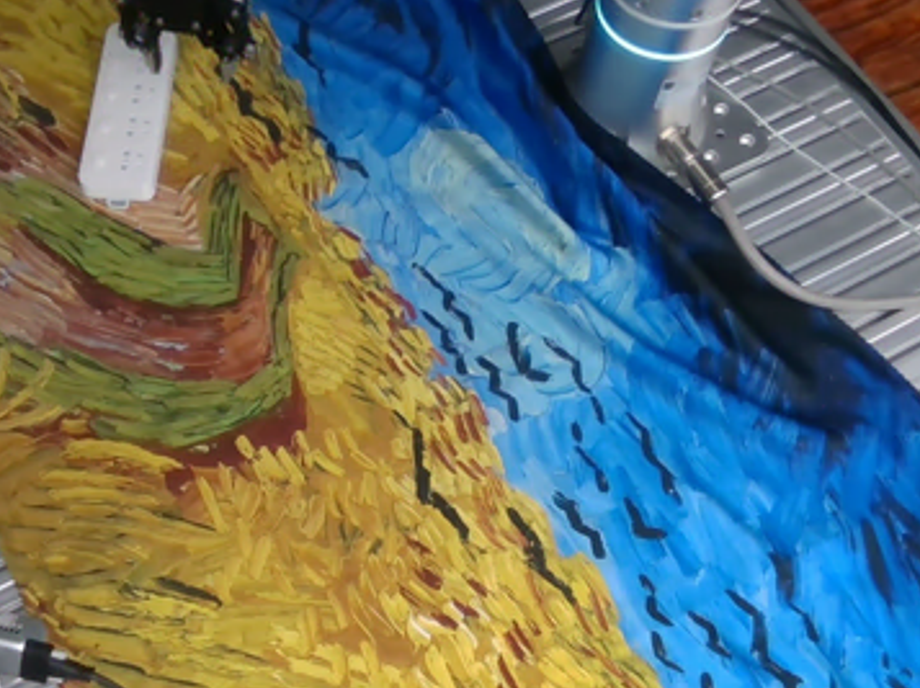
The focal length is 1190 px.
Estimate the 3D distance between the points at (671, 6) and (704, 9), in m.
0.030
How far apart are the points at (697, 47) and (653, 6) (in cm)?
7.0
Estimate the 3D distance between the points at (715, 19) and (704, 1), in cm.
3.3
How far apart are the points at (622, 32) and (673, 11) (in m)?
0.060
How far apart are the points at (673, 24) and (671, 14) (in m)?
0.013
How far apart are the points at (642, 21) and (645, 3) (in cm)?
2.1
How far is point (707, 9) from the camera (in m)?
1.029
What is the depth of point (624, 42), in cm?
108.6
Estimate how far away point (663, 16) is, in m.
1.038
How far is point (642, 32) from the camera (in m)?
1.063
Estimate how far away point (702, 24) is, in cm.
104.6
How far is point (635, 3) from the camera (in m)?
1.045
